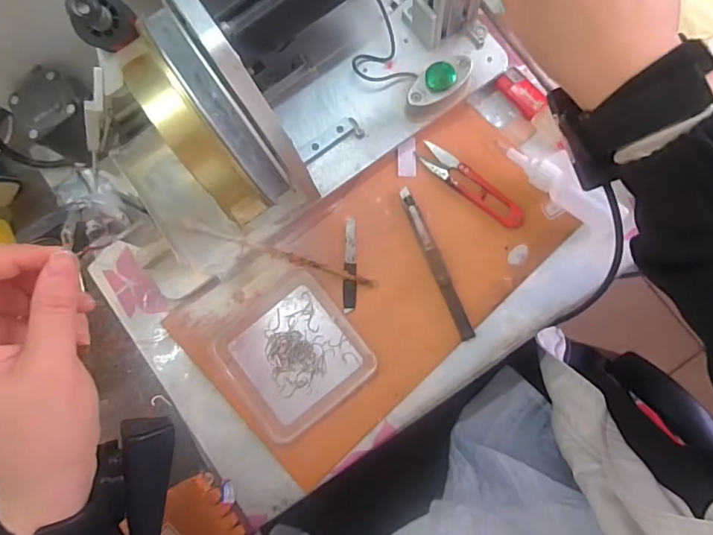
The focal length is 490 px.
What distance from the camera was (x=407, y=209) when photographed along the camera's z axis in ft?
1.386

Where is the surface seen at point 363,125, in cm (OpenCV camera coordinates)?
(0.6, -12.0, 41.7)

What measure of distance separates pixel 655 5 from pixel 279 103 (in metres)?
0.275

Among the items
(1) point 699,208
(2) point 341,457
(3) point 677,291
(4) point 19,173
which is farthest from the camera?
(4) point 19,173

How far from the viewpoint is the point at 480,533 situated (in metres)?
0.293

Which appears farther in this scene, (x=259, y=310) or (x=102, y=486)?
(x=259, y=310)

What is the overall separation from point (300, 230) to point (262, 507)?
23.1 centimetres

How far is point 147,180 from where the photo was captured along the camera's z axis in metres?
0.390

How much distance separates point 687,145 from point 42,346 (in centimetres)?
33.4

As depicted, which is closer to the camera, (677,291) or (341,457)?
(677,291)

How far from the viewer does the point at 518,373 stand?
19.38 inches

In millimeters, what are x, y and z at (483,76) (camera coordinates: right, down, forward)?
(108, -163, 421)

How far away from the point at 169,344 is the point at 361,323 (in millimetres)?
171

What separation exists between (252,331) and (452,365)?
0.559 ft

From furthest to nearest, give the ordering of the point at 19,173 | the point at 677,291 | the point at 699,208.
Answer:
the point at 19,173 → the point at 677,291 → the point at 699,208

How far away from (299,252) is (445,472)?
24.6 cm

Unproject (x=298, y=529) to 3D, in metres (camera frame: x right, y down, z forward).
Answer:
(-0.056, 0.253, 0.475)

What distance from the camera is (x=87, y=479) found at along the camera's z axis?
10.34 inches

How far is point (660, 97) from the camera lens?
0.862ft

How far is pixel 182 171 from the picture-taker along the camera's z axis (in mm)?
396

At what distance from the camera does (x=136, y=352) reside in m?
0.436

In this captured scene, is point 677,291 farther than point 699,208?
Yes

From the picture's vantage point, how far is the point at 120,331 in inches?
17.26
